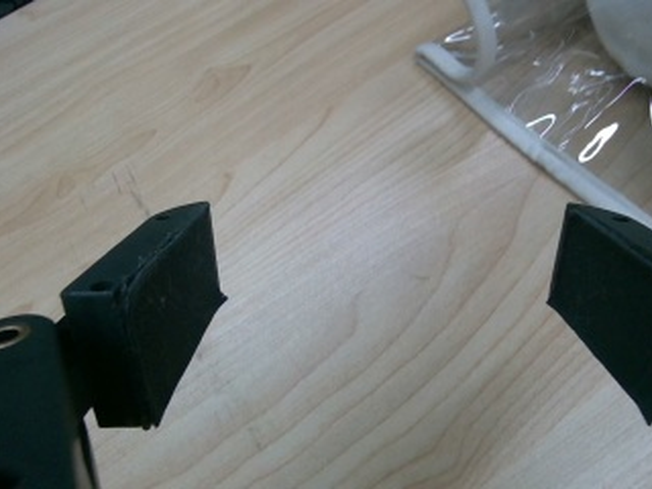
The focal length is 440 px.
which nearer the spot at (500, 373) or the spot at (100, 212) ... spot at (500, 373)
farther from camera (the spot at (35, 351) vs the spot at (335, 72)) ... spot at (335, 72)
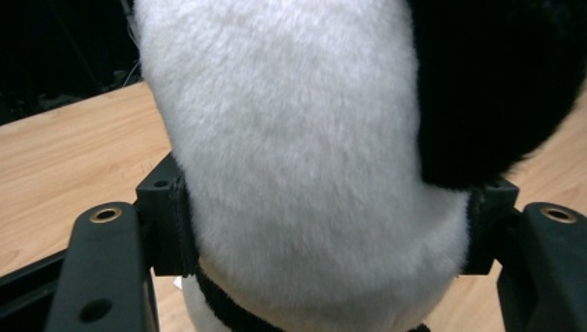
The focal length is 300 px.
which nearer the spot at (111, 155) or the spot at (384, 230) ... spot at (384, 230)
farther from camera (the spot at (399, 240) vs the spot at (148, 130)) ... spot at (148, 130)
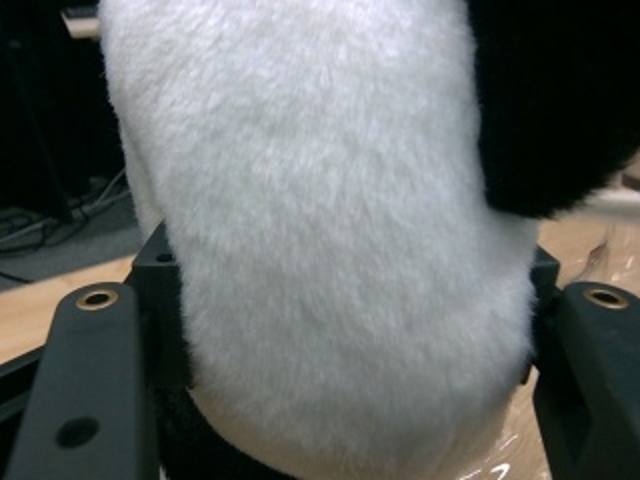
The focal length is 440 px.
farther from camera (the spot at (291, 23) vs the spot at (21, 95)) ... spot at (21, 95)
